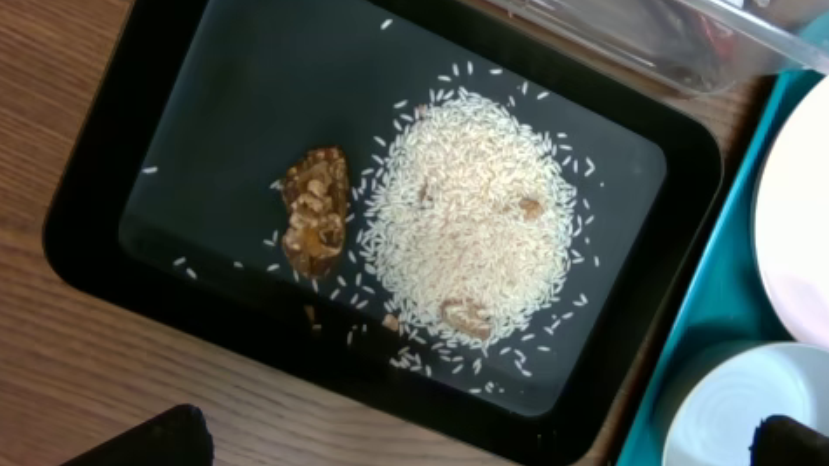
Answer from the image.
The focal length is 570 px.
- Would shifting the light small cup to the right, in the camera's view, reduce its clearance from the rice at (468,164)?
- no
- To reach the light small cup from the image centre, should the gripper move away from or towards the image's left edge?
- away from
